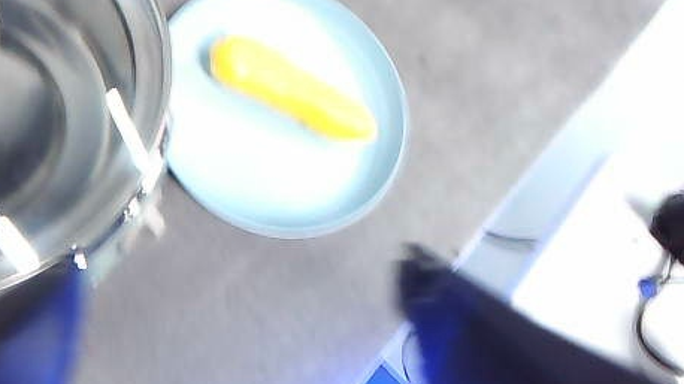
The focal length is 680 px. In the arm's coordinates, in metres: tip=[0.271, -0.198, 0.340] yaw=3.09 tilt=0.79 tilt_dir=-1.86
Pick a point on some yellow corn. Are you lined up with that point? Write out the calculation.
Yellow corn: at (291, 85)
Spot straight below the gripper: (127, 376)
Offset right in the picture ≈ 0.104 m
Offset up in the picture ≈ 0.197 m
Picture right, in the arm's axes = (cos(yaw), sin(yaw)) = (cos(3.09), sin(3.09)) = (-0.999, 0.052)
Picture up, in the arm's axes = (-sin(yaw), cos(yaw)) = (-0.052, -0.999)
Move = offset right × picture right + offset up × picture up = 0.104 × (-0.999, 0.052) + 0.197 × (-0.052, -0.999) = (-0.114, -0.191) m
Target = tip + move = (0.271, -0.198) + (-0.114, -0.191) = (0.157, -0.389) m
Length of the move = √((-0.114)² + (-0.191)²) = 0.222 m
Lined up (within 0.02 m)? 0.222 ≥ 0.02, so no
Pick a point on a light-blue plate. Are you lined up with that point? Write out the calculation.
Light-blue plate: at (247, 174)
Spot straight below the gripper: (127, 376)
Offset right in the picture ≈ 0.077 m
Offset up in the picture ≈ 0.137 m
Picture right, in the arm's axes = (cos(yaw), sin(yaw)) = (cos(3.09), sin(3.09)) = (-0.999, 0.052)
Picture up, in the arm's axes = (-sin(yaw), cos(yaw)) = (-0.052, -0.999)
Move = offset right × picture right + offset up × picture up = 0.077 × (-0.999, 0.052) + 0.137 × (-0.052, -0.999) = (-0.084, -0.133) m
Target = tip + move = (0.271, -0.198) + (-0.084, -0.133) = (0.187, -0.331) m
Length of the move = √((-0.084)² + (-0.133)²) = 0.157 m
Lined up (within 0.02 m)? 0.157 ≥ 0.02, so no
